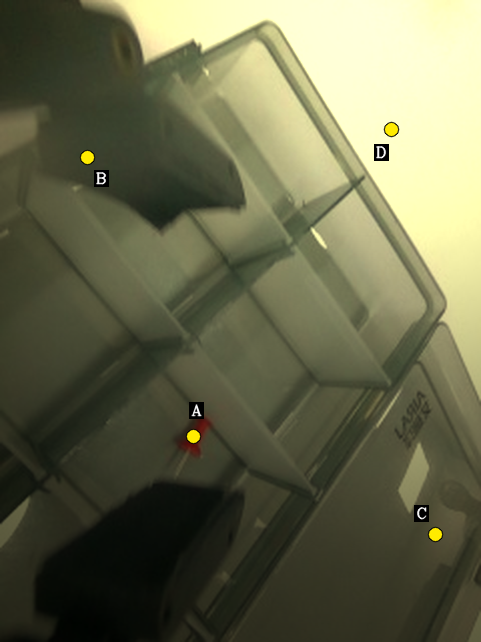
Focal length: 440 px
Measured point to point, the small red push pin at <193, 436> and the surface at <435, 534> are 143 mm apart.
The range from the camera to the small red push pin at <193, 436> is 155 mm.
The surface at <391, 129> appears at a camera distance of 235 mm.
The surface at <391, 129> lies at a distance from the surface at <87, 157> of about 214 mm.
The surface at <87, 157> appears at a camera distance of 68 mm.
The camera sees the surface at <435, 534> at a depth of 215 mm.
